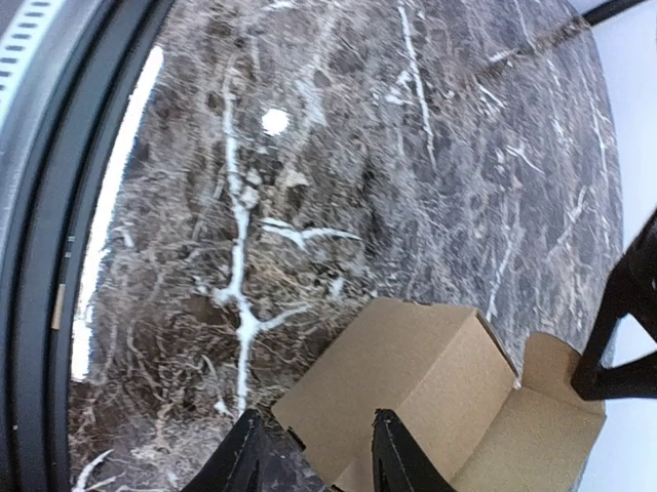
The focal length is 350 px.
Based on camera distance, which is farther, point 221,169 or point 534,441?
point 221,169

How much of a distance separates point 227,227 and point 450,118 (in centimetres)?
22.5

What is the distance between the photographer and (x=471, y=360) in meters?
0.154

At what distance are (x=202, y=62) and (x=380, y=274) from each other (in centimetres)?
20.3

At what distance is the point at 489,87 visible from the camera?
0.327 meters

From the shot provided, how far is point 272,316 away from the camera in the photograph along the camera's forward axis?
22.6cm

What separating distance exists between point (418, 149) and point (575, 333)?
13.00 inches

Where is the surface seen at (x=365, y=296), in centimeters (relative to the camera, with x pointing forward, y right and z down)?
(25.2, 3.4, 3.6)

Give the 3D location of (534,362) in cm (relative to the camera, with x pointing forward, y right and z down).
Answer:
(15.8, 11.6, 6.2)

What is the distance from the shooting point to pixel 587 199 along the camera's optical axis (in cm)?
39.7

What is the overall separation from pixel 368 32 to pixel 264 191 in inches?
7.05

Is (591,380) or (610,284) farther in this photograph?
(591,380)

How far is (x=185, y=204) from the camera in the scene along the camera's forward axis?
21.0cm

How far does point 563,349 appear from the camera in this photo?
0.464 feet

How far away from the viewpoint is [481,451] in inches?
5.78

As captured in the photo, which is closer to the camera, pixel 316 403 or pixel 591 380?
pixel 591 380

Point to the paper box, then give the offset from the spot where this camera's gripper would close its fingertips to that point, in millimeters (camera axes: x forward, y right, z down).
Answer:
[411,360], offset (68, 44, 3)

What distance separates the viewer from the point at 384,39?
0.278 m
